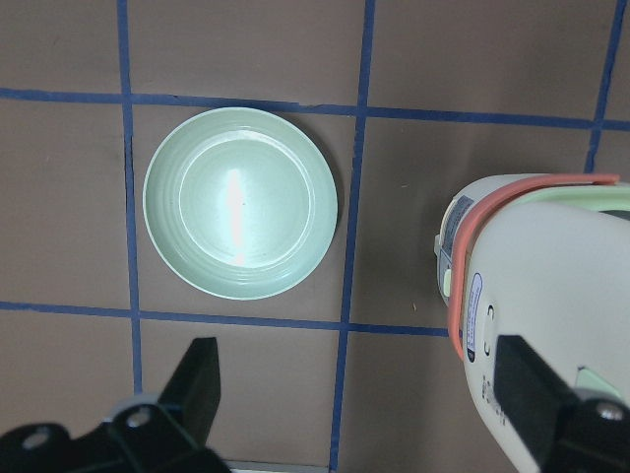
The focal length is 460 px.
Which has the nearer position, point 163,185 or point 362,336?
point 163,185

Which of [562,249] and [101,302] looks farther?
[101,302]

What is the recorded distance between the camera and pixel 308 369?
1.729 ft

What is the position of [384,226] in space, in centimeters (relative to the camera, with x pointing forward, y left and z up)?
(49.5, -7.1, 1.0)

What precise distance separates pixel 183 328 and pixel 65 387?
0.537 ft

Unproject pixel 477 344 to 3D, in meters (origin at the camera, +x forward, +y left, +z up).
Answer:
(0.303, -0.105, -0.072)

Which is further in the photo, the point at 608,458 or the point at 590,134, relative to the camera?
the point at 590,134

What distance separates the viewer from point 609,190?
0.31m

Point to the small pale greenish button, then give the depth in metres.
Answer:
(598, 380), 0.208 metres

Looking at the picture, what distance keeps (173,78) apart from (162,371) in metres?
0.33

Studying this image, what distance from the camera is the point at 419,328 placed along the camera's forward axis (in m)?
0.52

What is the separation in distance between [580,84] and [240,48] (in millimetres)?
350

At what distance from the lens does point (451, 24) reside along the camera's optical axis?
0.46 metres

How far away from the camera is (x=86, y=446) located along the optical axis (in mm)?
97

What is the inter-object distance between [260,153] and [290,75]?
8.6cm

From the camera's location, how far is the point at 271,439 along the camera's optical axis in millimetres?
543

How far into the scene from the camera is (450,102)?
0.47m

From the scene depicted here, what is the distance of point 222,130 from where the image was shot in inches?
18.78
